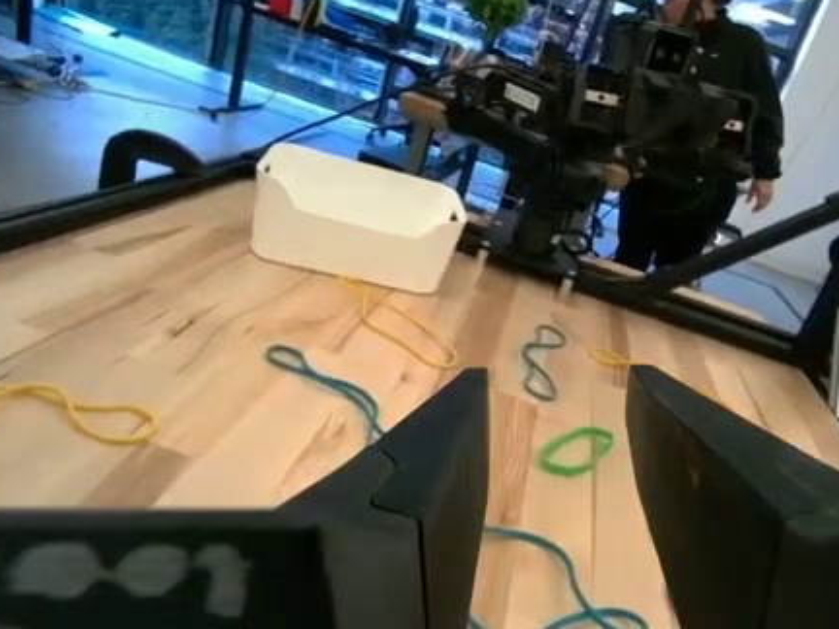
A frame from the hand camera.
Find the true width of the white bin seen at column 383, row 241. Report lengths in inches.
=> About 7.2 inches.
How far back from the lens is the white bin seen at column 383, row 241? Report lengths in inches.
=> About 22.9 inches.
